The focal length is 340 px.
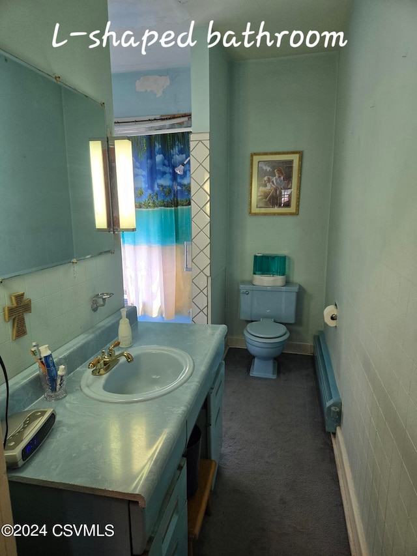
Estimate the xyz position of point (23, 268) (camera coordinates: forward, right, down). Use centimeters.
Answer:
(114, -63, -3)

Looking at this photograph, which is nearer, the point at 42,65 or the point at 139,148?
the point at 42,65

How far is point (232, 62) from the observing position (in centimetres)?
300

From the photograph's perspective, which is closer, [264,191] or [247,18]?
[247,18]

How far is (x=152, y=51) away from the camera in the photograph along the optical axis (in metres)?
2.75

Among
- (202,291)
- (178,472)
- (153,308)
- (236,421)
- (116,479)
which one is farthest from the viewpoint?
(153,308)

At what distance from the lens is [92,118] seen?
5.00ft

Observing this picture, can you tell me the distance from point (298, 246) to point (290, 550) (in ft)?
7.58

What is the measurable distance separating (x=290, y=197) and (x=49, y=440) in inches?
107

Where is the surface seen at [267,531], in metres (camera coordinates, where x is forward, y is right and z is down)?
(1.50, 0.26, 1.13)

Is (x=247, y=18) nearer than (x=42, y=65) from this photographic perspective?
No

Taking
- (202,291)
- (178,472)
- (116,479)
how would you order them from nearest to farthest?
(116,479), (178,472), (202,291)

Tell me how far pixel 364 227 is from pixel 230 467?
1.45 meters

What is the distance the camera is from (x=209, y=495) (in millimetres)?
1563

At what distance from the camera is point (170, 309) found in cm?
339

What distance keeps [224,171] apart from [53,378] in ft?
7.93

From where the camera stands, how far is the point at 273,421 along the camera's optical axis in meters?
2.26

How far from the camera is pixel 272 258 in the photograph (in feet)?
10.4

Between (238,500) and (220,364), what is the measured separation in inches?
26.2

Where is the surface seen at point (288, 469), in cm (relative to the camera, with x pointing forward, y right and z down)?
(185, 44, 106)

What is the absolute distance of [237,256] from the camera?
330 cm

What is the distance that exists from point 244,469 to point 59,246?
4.95ft

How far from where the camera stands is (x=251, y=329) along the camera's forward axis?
9.30ft
